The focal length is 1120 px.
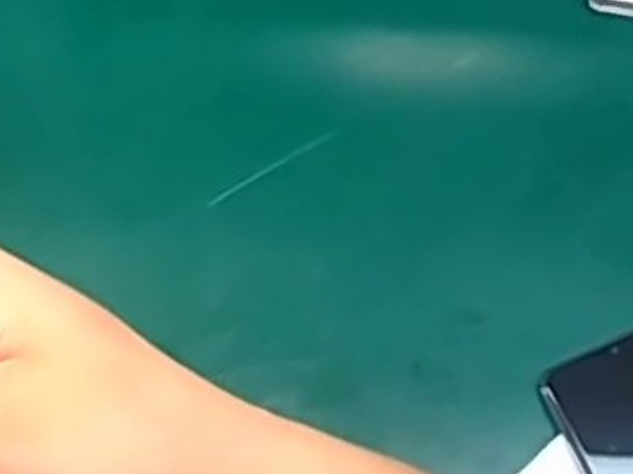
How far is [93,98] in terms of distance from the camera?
0.55 metres

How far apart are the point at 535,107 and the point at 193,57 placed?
0.549 ft

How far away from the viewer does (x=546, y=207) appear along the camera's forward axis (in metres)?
0.52

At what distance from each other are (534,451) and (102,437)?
0.910 feet

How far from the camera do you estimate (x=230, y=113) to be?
541 millimetres

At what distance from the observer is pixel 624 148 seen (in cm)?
52.5

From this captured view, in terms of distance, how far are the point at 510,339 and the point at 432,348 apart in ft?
0.12

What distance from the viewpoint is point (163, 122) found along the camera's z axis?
21.40 inches

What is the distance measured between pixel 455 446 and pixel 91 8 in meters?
0.28

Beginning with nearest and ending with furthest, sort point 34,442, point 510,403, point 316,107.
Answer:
point 34,442 → point 510,403 → point 316,107

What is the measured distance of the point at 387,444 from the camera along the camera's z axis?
47.8cm

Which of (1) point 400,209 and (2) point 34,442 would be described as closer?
(2) point 34,442

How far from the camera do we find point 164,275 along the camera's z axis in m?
0.51

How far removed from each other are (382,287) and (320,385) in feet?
0.17

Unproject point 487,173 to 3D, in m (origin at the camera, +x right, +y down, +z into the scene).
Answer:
(0.080, -0.030, 0.524)

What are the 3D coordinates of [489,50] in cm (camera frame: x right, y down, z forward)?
(8.4, -9.0, 54.6)

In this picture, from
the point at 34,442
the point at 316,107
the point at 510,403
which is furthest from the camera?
the point at 316,107

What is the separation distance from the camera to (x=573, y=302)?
1.645ft

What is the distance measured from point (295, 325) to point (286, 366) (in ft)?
0.06

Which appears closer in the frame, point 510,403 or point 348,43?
point 510,403

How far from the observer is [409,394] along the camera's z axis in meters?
0.48

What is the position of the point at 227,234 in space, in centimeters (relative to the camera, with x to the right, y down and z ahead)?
(-4.0, -0.1, 51.6)
